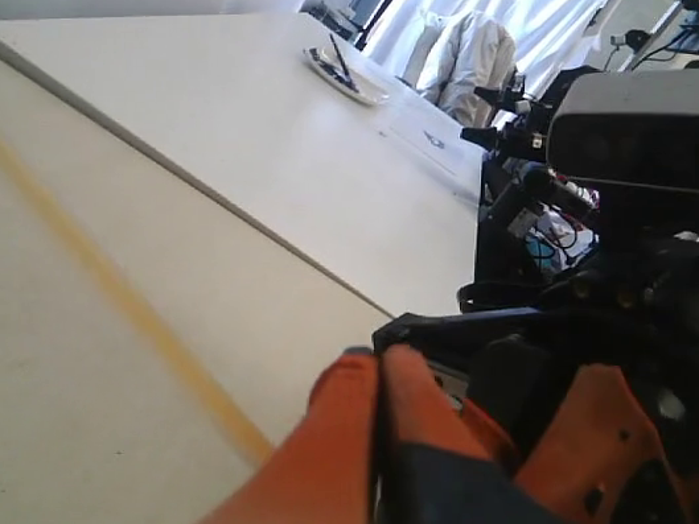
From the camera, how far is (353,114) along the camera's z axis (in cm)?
130.3

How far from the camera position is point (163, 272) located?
1.864ft

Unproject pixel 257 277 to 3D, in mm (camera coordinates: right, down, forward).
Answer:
(-91, 15, 646)

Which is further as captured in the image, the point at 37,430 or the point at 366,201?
the point at 366,201

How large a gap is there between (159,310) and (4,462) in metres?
0.177

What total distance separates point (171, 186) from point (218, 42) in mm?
545

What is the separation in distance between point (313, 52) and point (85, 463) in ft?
3.802

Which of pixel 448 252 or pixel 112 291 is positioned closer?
pixel 112 291

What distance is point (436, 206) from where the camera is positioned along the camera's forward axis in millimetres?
1132

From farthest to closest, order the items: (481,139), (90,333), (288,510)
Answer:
(481,139), (90,333), (288,510)

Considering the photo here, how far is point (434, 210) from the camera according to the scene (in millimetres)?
1108

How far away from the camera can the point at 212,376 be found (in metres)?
0.506

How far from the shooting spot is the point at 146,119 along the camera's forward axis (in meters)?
0.747

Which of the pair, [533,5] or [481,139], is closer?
[481,139]

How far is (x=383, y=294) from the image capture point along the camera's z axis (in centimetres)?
74.6

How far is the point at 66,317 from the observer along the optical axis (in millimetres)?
471

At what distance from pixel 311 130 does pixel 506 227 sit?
41.4 cm

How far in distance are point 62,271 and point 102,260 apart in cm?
3.8

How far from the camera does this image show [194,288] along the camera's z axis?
577mm

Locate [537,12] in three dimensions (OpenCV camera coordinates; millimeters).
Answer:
(863, -1149, 2904)

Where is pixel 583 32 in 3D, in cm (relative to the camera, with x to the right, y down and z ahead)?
(107.4, -105.6, 289.9)

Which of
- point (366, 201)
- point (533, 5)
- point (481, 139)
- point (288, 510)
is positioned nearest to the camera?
point (288, 510)

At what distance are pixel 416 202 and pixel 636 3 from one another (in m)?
3.578
